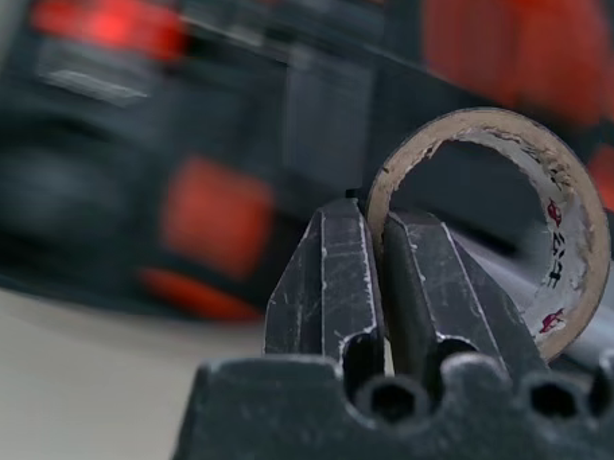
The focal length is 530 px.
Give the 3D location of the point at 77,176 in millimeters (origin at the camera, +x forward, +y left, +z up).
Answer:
(181, 76, 18)

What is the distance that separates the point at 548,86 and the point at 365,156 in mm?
71

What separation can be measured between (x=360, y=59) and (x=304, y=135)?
3.6cm

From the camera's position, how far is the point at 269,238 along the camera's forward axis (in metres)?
0.17

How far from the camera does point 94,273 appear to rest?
0.549 feet

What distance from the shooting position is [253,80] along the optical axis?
187mm

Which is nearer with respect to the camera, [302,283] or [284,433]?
[284,433]

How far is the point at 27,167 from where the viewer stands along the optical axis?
180 millimetres

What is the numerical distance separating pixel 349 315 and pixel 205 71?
0.479ft

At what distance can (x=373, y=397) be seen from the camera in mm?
64

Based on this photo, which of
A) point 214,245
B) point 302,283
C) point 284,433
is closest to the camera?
point 284,433

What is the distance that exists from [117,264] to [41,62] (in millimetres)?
80

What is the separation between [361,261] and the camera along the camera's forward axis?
0.252ft

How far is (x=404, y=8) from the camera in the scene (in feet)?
0.64

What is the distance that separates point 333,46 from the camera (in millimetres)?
193

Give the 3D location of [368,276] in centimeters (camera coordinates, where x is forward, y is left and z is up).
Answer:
(7.4, -0.9, -0.6)

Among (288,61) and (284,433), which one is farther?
(288,61)

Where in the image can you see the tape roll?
(504,221)
